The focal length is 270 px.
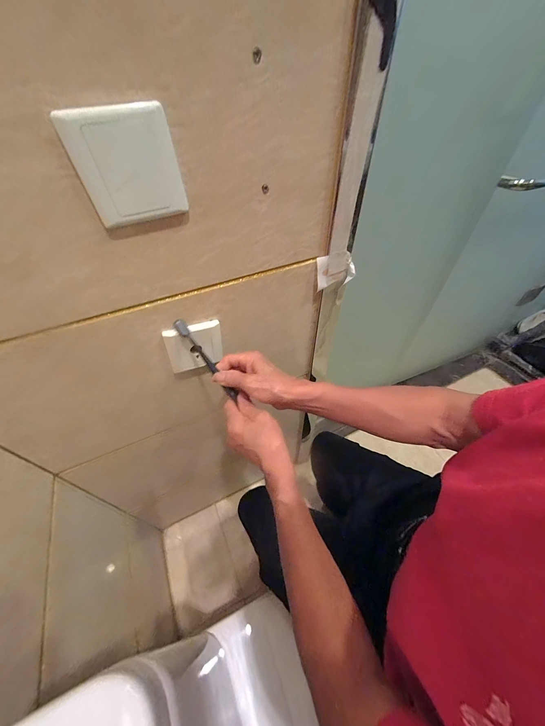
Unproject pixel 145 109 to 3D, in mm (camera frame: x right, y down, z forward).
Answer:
(-101, -201, 211)

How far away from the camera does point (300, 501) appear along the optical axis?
0.300 meters

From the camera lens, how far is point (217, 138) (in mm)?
254

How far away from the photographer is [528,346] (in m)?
1.153

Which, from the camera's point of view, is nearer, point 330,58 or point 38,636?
point 330,58

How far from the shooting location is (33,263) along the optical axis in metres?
0.253

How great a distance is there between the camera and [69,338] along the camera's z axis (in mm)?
318

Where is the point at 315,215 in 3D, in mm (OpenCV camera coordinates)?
(58, -197, 354)

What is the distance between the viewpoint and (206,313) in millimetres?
381

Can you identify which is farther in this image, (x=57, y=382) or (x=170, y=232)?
(x=57, y=382)

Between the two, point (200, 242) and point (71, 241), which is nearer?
point (71, 241)

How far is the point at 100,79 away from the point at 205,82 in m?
0.081

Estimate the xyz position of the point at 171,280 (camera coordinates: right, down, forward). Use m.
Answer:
(-0.125, -0.102, 0.327)

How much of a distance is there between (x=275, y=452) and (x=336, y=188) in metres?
0.340

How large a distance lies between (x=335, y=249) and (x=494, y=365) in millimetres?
1189

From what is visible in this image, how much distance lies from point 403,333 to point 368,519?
0.997 meters

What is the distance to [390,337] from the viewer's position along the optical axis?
1226 millimetres

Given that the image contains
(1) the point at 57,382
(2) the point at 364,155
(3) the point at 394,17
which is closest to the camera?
(3) the point at 394,17

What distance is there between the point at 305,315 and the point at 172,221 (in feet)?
0.865

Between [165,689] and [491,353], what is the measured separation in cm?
148.1

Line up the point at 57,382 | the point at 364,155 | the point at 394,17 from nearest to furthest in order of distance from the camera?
the point at 394,17
the point at 364,155
the point at 57,382

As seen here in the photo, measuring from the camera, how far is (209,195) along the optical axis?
28.3cm

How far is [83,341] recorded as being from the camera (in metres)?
0.329
